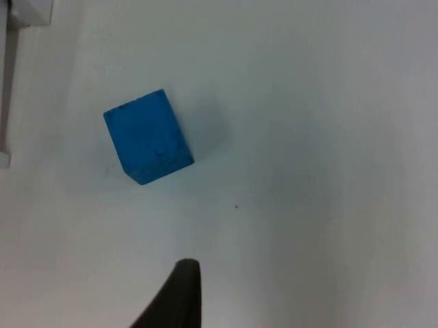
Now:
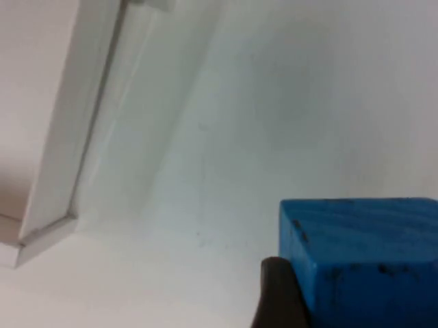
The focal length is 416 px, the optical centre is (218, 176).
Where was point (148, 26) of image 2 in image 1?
[33, 34]
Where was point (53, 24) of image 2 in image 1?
out of view
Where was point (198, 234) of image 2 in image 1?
[102, 164]
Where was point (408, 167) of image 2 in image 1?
[246, 69]
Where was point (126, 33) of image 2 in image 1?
[19, 43]
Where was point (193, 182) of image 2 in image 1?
[89, 128]
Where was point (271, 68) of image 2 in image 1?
[127, 34]
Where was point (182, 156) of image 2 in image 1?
[77, 112]
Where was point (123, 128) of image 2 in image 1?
[29, 106]
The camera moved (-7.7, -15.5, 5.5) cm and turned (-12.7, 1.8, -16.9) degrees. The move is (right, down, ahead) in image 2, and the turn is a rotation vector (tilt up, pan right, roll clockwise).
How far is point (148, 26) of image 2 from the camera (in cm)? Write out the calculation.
Same point in image 1: (33, 34)
Lens distortion: small
With the camera's turn undone = (33, 34) rotated by (12.7, -1.8, 16.9) degrees = (64, -141)
Disparity in y = -141 − 26 = -167 px
Pixels from centre = -141 − 176 = -317 px
Depth = (focal length × move down − pixels from centre × move ahead) ÷ disparity = (416 × (-15.5) − (-317) × 5.5) ÷ (-167) = (-6448 − (-1743.5)) ÷ (-167) = -4704.5 ÷ (-167) = 28.2 cm
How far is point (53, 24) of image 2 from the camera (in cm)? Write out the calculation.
Same point in image 1: out of view, so can't triangulate
Depth by eye ≈ 28.5 cm
